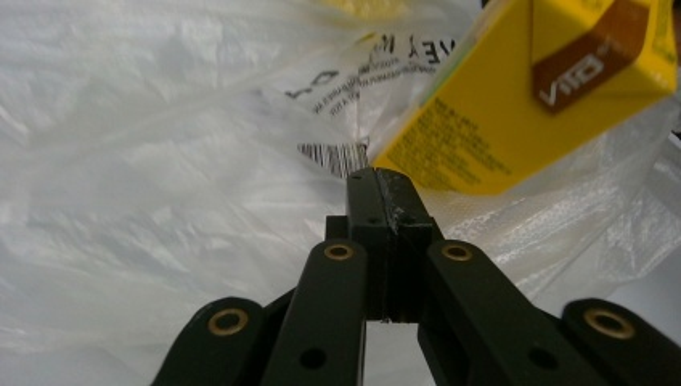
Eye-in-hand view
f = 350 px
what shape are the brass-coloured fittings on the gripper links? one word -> Round
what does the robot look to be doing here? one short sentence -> It seems to be handling a drink carton on or in a plastic bag, maybe picking it up or bagging it.
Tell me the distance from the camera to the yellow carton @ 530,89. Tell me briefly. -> Looks like 8.9cm.
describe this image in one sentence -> A black gripper with its fingers closed points at a yellow carton with a brown label, lying on crinkled translucent plastic with some printing and a barcode.
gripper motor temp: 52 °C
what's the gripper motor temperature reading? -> 52 °C
